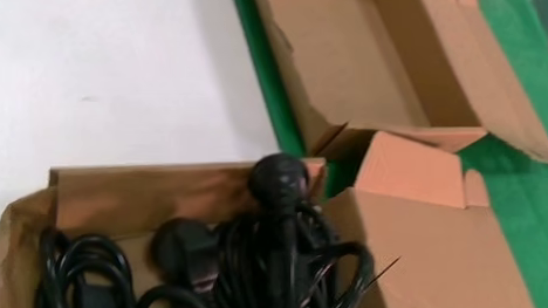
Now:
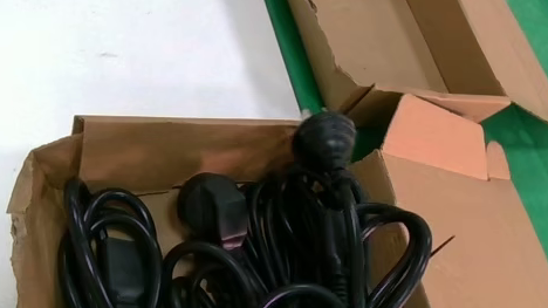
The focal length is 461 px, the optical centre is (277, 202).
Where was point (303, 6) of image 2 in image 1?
[280, 46]
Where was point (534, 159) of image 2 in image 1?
[514, 184]
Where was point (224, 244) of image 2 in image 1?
[194, 287]
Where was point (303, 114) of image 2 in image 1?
[281, 149]
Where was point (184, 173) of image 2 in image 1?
[160, 217]
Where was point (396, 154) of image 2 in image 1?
[369, 189]
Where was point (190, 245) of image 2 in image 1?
[160, 290]
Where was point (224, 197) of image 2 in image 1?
[193, 243]
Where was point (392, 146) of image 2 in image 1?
[365, 183]
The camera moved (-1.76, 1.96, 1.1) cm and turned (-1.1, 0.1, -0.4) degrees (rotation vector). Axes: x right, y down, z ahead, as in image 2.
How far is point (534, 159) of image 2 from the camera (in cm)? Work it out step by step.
In image 1: (514, 184)
Lens distortion: small
Corrected for the turn = (514, 184) rotated by (1.1, -0.1, 0.4) degrees = (513, 177)
Shift in x = 513 - 534 = -21 px
Pixels from centre = 513 - 277 = 236 px
Depth = (focal length * move right - pixels from centre * move ahead) / shift = (461 * (-1.76) - 236 * 1.1) / (-21) = (-811.36 - 259.6) / (-21) = -1070.96 / (-21) = 51.0 cm
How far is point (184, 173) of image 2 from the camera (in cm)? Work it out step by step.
In image 1: (160, 217)
Lens distortion: small
Corrected for the turn = (160, 217) rotated by (1.1, -0.1, 0.4) degrees = (159, 207)
Shift in y = 207 - 173 = 34 px
Pixels from centre = 207 - 202 = 5 px
Depth = (focal length * move down - pixels from centre * move ahead) / shift = (461 * 1.96 - 5 * 1.1) / 34 = (903.56 - 5.5) / 34 = 898.06 / 34 = 26.4 cm
